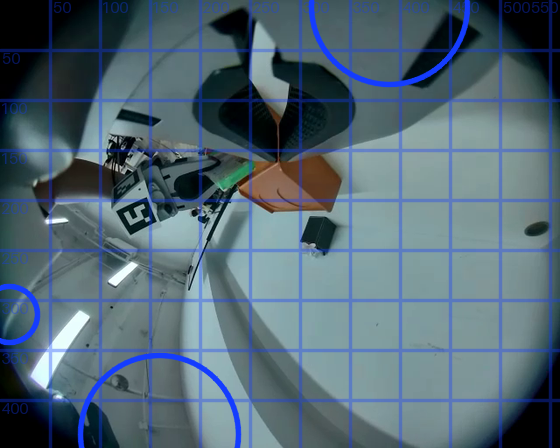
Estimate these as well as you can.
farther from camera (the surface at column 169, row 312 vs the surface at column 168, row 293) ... The surface at column 168, row 293.
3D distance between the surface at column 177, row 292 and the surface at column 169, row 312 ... 102 cm.
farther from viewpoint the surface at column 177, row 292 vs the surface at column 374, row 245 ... The surface at column 177, row 292.
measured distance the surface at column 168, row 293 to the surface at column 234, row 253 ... 349 cm.
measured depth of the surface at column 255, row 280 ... 95 cm.
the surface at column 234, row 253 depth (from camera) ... 155 cm.
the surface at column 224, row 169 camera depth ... 21 cm.
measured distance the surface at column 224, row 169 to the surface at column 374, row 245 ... 52 cm.
